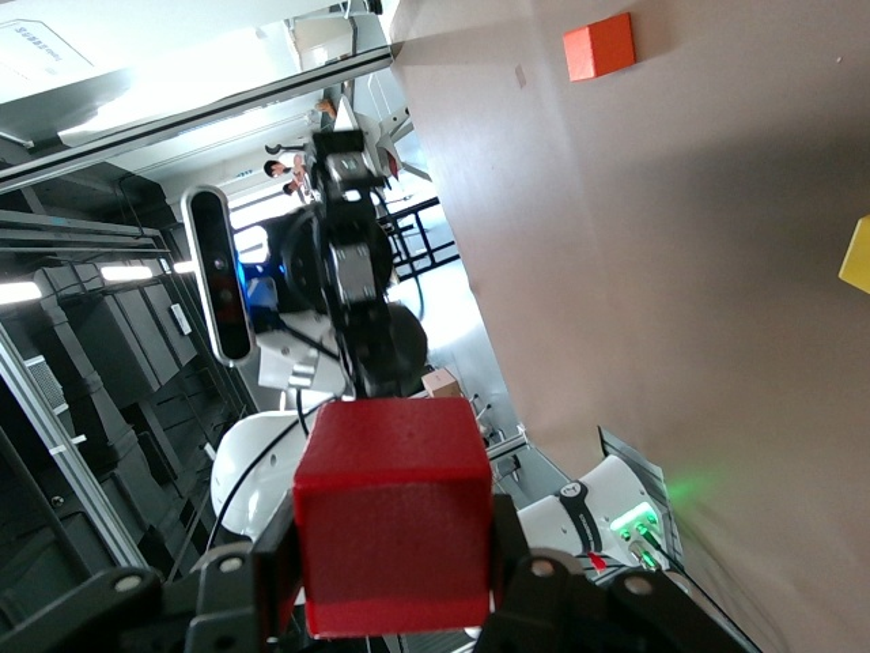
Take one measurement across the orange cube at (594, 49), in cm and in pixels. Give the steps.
Physical size: about 6.6 cm
Endpoints: (566, 58), (632, 38)
Size in pixels = sqrt((632 - 566)^2 + (58 - 38)^2) = 69 px
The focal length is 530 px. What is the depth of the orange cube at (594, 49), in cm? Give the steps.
Distance = focal length * physical size / size in pixels = 530 * 6.6 / 69 = 50.7 cm
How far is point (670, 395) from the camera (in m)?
0.721
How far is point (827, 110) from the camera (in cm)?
37.3
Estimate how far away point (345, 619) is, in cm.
13.8
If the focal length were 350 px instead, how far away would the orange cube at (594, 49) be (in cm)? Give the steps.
Distance = focal length * physical size / size in pixels = 350 * 6.6 / 69 = 33.5 cm
